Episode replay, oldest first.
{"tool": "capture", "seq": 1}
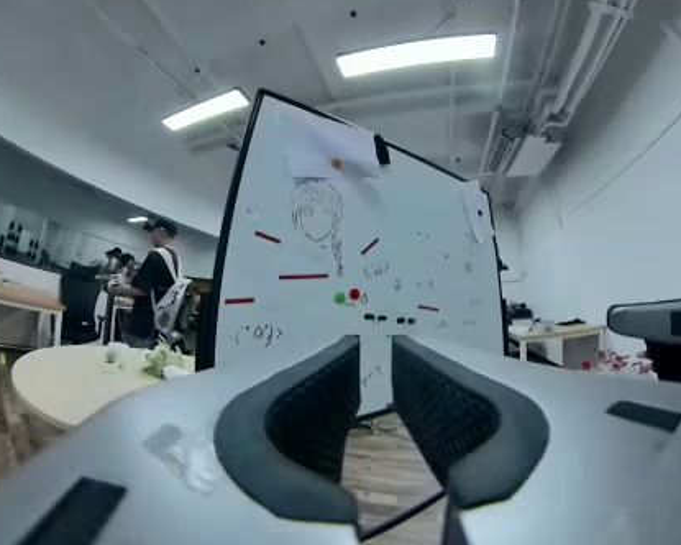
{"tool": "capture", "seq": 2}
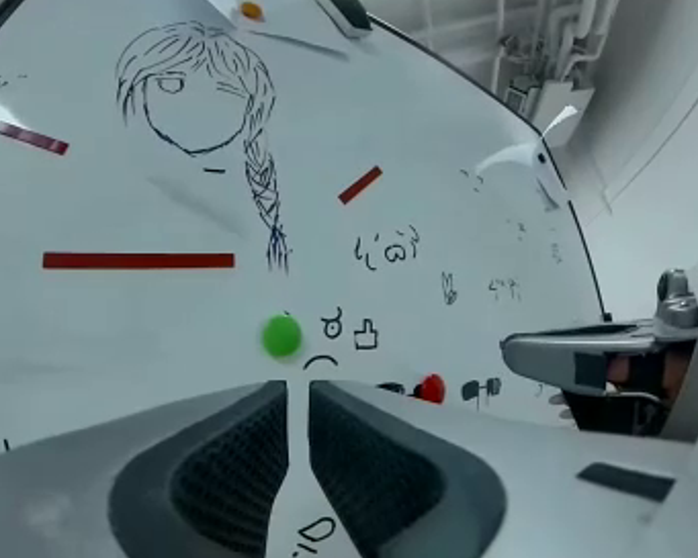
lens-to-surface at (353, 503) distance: 0.1 meters
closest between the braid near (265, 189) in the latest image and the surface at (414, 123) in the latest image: the braid near (265, 189) in the latest image
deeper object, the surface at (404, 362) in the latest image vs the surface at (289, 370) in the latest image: the surface at (404, 362) in the latest image
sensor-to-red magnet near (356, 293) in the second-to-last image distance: 0.7 meters
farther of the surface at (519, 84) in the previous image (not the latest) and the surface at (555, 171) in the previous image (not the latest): the surface at (555, 171) in the previous image (not the latest)
